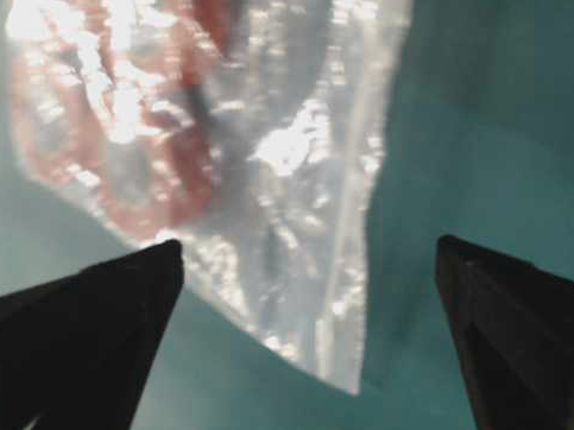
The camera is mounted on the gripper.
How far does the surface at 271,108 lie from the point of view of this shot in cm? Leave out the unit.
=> 27.0
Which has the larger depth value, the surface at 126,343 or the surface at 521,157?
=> surface at 521,157
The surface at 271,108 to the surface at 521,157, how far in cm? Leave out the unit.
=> 9.4
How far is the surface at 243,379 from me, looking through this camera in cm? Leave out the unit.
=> 31.5
